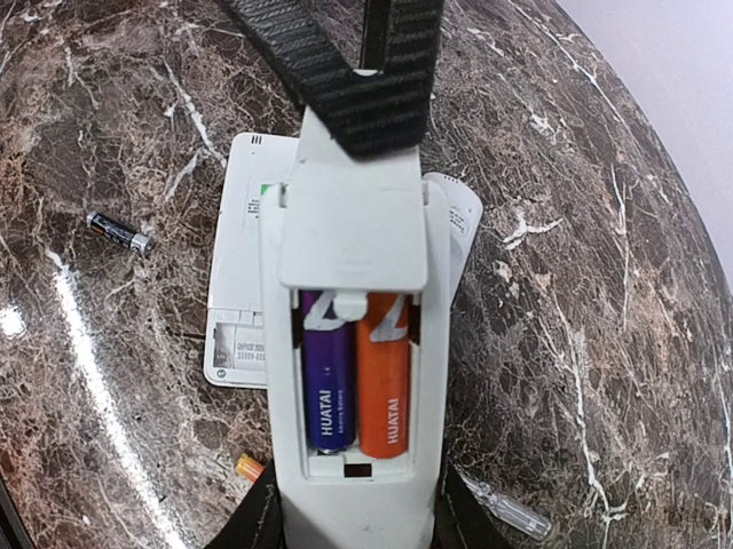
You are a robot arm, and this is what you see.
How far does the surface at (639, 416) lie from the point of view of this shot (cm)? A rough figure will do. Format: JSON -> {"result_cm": 25}
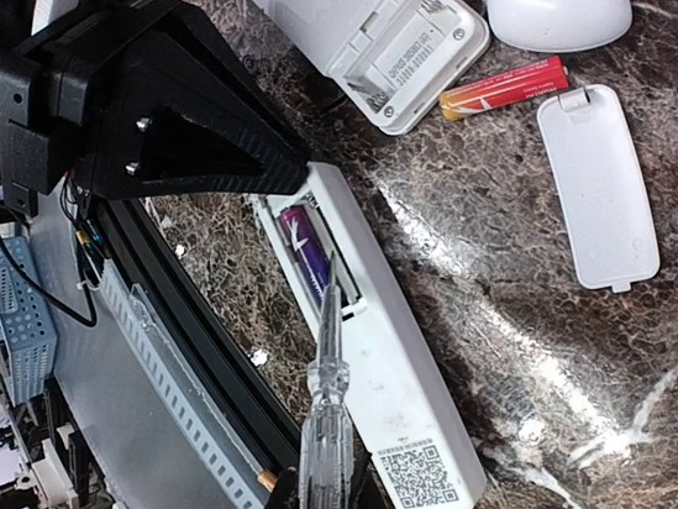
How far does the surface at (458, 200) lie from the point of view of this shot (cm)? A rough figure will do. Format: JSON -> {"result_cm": 14}
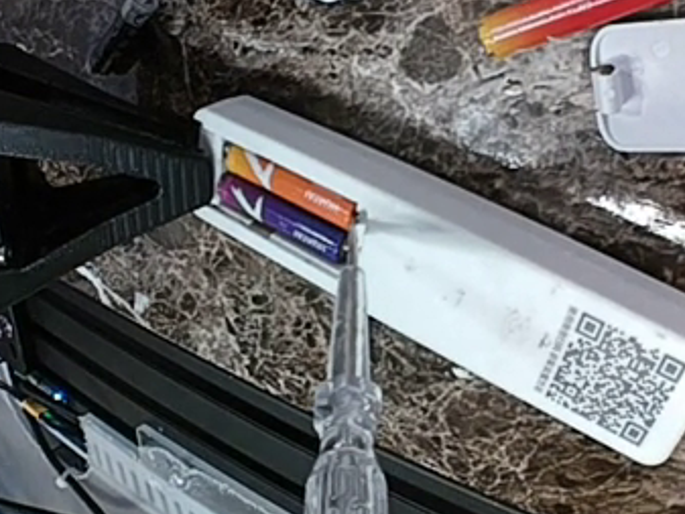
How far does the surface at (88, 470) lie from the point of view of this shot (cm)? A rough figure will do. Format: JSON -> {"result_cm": 38}
